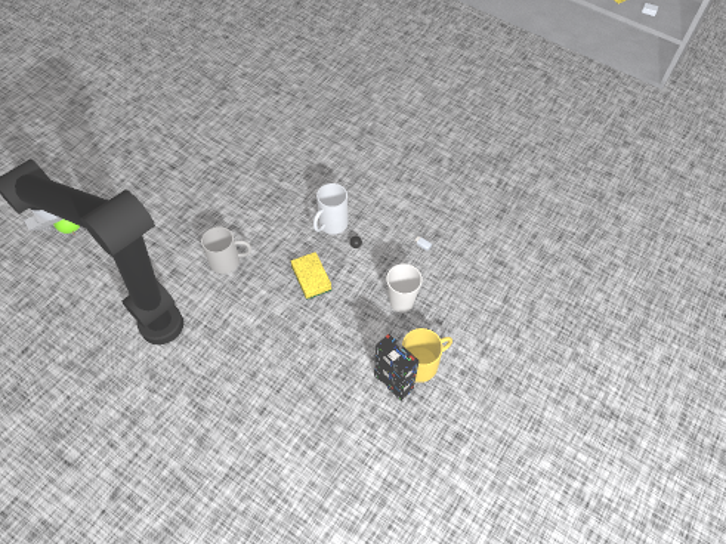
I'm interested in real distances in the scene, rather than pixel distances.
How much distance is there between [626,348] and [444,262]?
491 mm

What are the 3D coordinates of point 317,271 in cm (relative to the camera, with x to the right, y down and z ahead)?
(-11.3, -0.2, 156.7)

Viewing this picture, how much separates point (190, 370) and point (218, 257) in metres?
0.272

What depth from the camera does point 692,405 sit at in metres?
1.419

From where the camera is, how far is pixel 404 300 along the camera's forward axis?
58.17 inches

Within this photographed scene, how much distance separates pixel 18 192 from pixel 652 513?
1419 mm

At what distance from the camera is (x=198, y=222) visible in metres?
1.682

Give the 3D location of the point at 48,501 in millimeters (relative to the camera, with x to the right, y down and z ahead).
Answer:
(-636, 465, 1311)

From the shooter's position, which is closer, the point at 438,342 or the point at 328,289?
the point at 438,342

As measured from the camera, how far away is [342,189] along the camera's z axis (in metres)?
1.609

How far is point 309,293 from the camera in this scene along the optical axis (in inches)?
60.64

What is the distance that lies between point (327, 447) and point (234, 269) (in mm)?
513

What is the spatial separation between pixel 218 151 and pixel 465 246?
0.746m

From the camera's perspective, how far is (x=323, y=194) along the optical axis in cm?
162.5

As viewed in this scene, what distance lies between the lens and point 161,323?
1457mm

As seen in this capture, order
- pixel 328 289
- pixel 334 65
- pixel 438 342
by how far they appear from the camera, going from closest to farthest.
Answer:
pixel 438 342 < pixel 328 289 < pixel 334 65

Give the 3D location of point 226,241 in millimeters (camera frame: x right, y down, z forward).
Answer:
(-340, -76, 1605)

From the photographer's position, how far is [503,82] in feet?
6.498

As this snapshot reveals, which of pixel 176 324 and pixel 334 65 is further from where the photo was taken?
pixel 334 65

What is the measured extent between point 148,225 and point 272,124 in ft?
2.945

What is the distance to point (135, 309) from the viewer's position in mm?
1374

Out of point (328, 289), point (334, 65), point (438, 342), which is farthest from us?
point (334, 65)
